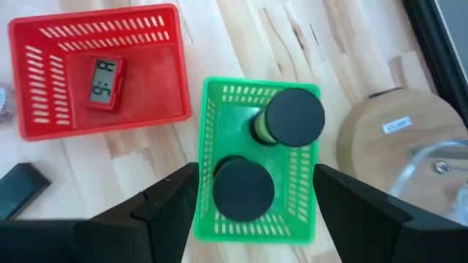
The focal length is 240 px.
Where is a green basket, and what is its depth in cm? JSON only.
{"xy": [236, 97], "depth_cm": 25.6}
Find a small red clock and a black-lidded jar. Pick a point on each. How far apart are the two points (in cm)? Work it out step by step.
Small red clock: pixel (110, 65), depth ~ 25.9 cm
Black-lidded jar: pixel (288, 124), depth ~ 18.3 cm
Difference in the image plane ~ 19.1 cm
Depth difference = 25.9 - 18.3 = 7.6 cm
Straight-line distance = sqrt(difference in the image plane**2 + depth difference**2) = sqrt(19.1**2 + 7.6**2) = 20.6 cm
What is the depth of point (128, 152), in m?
0.270
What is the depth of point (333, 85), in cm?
29.2
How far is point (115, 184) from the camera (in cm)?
26.7
